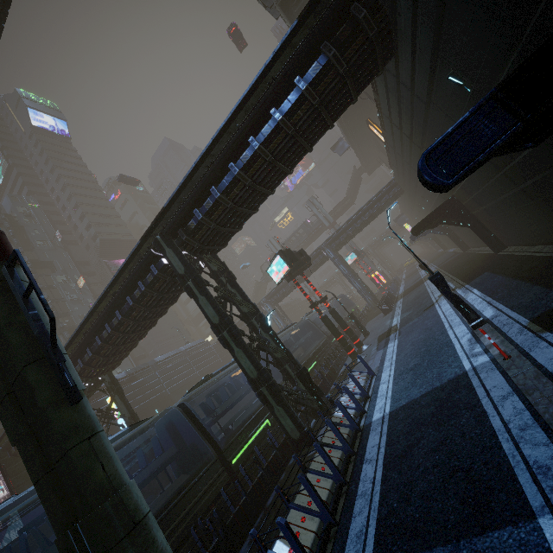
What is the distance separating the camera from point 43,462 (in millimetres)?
5559

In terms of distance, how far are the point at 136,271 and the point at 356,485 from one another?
1329 centimetres

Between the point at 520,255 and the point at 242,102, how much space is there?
16.0m

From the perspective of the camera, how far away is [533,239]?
14586 mm

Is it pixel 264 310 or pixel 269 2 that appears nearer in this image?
pixel 269 2

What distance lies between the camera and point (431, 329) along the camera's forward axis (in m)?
14.1

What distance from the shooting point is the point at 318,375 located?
19.6m

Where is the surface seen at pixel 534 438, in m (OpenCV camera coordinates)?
(4.51, 2.83, 4.84)

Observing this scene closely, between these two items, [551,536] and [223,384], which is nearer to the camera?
[551,536]

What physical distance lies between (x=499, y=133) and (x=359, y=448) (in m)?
8.83

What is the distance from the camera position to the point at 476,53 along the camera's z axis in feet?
25.5

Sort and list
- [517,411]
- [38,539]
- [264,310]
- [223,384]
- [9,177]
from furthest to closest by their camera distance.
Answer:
[9,177] > [264,310] > [223,384] > [38,539] > [517,411]

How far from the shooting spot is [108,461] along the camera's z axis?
17.2 ft

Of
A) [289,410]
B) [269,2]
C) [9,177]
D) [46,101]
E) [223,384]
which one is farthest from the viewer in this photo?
[46,101]

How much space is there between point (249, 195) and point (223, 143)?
7.85ft

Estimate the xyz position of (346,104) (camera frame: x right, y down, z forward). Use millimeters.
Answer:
(2970, -7323, 11805)

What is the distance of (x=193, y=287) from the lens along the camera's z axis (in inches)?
528

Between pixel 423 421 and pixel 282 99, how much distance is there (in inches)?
469

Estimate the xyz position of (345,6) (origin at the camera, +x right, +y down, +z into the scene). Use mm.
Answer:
(2302, -9048, 9266)

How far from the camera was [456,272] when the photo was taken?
2284 centimetres

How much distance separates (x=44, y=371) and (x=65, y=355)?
0.54 metres

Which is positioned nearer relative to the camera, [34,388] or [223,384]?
[34,388]

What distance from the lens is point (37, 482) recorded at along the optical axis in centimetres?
564
